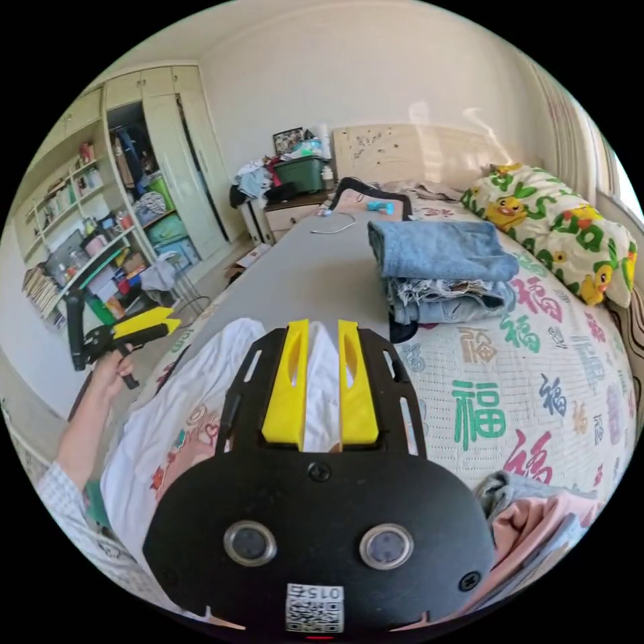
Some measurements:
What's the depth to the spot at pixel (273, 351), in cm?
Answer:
9.3 centimetres
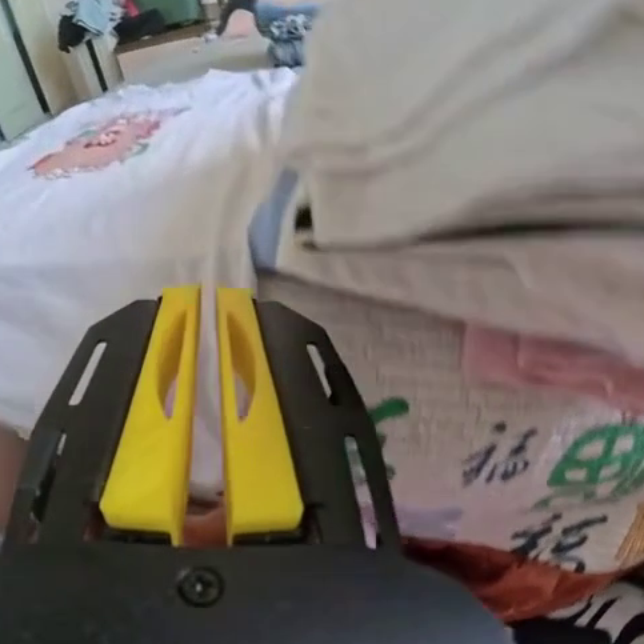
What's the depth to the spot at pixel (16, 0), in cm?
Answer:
158.2 centimetres
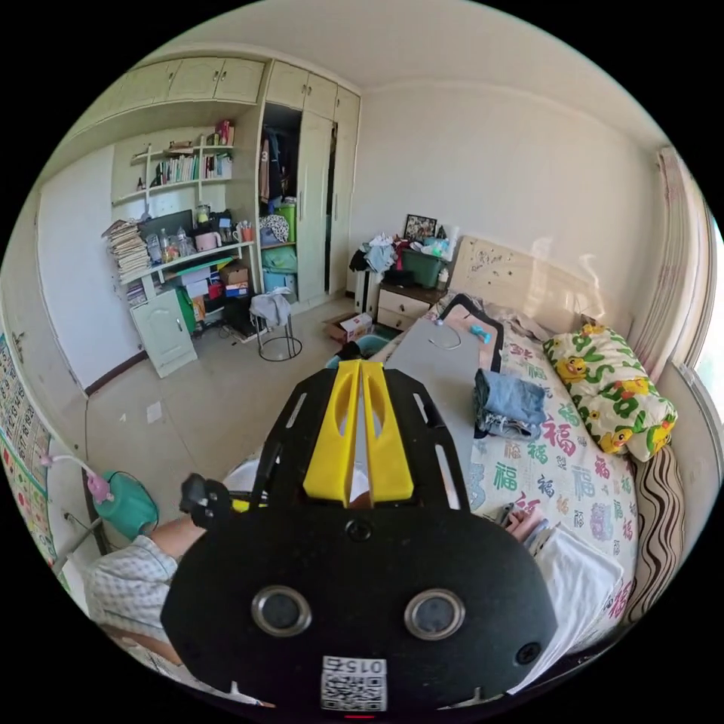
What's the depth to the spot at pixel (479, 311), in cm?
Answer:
178.4 centimetres
